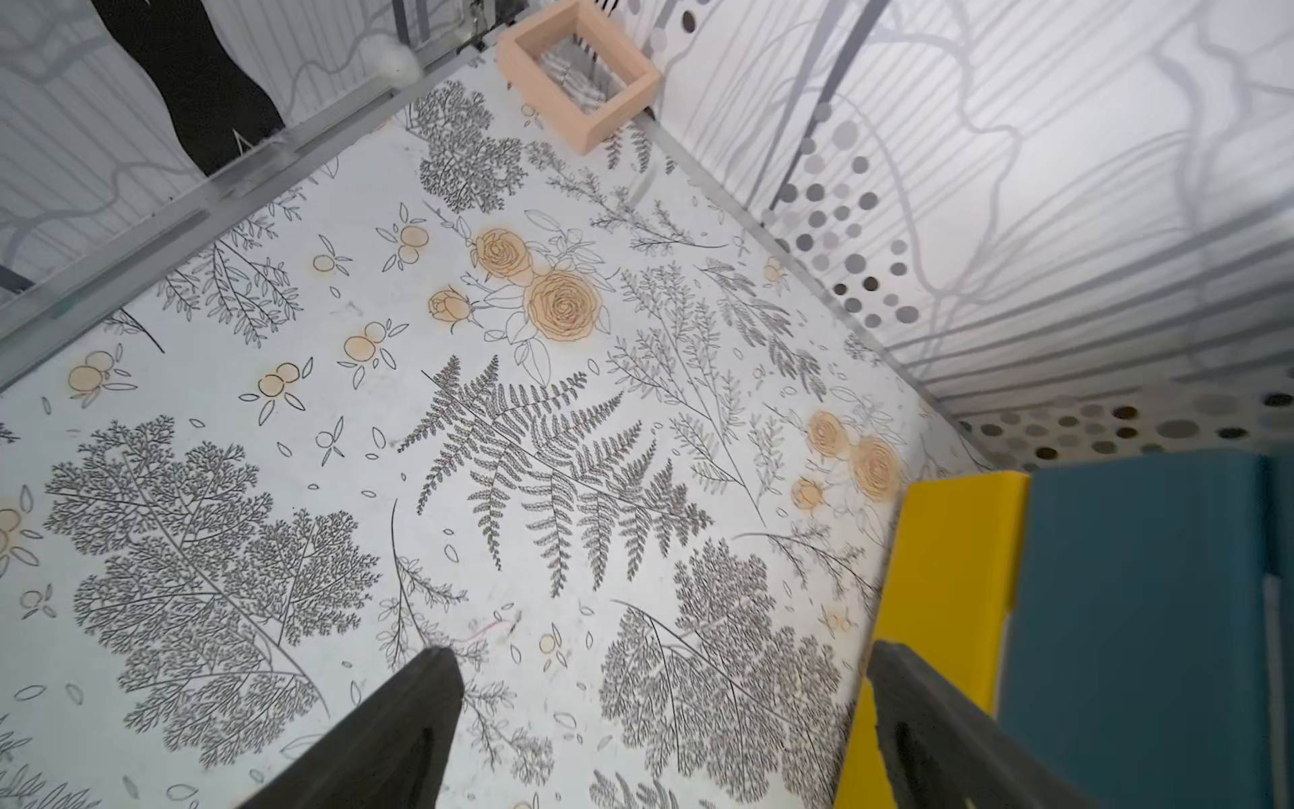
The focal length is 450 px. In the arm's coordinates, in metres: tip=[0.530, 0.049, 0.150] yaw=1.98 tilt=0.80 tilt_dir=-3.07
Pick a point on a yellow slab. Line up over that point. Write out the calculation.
Yellow slab: pixel (959, 541)
Going straight down, the gripper lands at: (565, 595)
Error right in the picture ≈ 0.195 m
Error up in the picture ≈ 0.023 m
Picture right, in the arm's axes = (cos(yaw), sin(yaw)) = (cos(1.98), sin(1.98)) = (-0.398, 0.917)
Picture up, in the arm's axes = (-sin(yaw), cos(yaw)) = (-0.917, -0.398)
Move = error right · picture right + error up · picture up = 0.195 · (-0.398, 0.917) + 0.023 · (-0.917, -0.398) = (-0.099, 0.170) m
Target = tip + move = (0.530, 0.049) + (-0.099, 0.170) = (0.431, 0.219) m
Distance to move = √((-0.099)² + 0.170²) = 0.197 m
Already lined up (within 0.02 m)? 0.197 ≥ 0.02, so no
